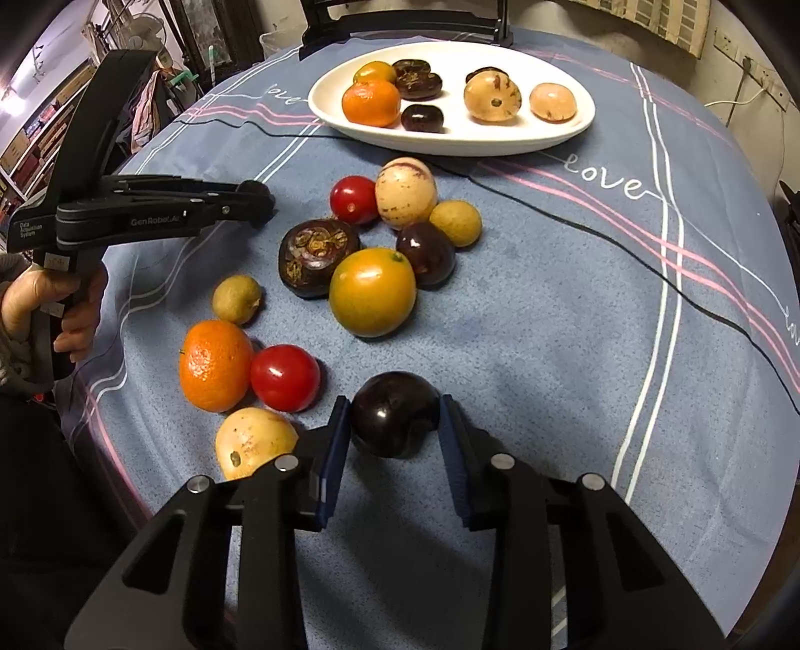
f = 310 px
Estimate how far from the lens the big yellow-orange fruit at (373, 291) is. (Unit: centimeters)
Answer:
11.9 centimeters
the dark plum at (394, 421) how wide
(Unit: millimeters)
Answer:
35 millimeters
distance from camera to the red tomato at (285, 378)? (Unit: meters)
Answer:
0.120 meters
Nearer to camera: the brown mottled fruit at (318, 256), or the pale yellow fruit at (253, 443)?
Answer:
the pale yellow fruit
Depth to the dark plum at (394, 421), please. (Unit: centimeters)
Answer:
10.7 centimeters
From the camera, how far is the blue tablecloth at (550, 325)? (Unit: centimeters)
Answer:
13.5 centimeters
